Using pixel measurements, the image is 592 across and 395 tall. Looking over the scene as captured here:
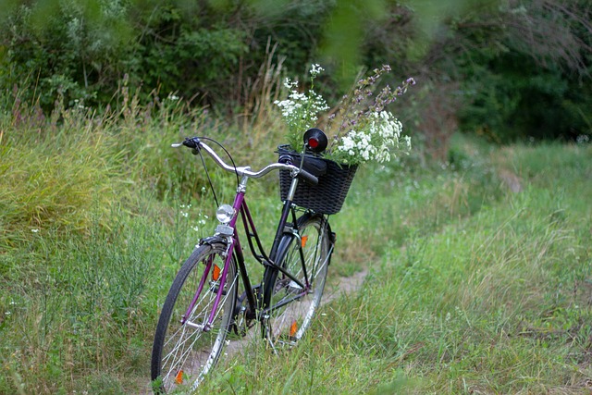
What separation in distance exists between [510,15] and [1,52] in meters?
11.2

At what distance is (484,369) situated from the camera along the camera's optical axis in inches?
293

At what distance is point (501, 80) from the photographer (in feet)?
132

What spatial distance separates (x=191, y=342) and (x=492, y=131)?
34.3m

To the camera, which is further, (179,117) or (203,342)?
(179,117)

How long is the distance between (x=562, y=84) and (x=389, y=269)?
3010 centimetres

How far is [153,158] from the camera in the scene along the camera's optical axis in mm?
12227

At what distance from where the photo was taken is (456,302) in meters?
9.38

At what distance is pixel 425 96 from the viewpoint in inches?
893

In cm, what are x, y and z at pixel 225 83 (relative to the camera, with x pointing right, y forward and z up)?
(-93, 1789, 149)

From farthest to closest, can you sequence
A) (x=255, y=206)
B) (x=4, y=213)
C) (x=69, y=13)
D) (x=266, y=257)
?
(x=255, y=206) > (x=4, y=213) > (x=266, y=257) > (x=69, y=13)

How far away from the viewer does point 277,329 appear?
24.7 feet

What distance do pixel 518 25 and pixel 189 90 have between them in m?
5.46

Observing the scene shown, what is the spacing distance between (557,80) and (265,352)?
3424 centimetres

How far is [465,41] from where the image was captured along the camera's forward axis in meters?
22.6

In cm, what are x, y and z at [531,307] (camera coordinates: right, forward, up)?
(168, 974, -79)

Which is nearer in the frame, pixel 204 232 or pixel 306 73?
pixel 204 232

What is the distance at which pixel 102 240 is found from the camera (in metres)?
8.35

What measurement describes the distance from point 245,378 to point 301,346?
76 centimetres

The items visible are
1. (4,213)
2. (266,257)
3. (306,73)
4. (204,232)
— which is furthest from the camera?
(306,73)

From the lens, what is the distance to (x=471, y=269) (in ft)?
34.4

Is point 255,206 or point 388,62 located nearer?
point 255,206

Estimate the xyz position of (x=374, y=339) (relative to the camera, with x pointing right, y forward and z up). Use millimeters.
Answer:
(453, 7895, -826)
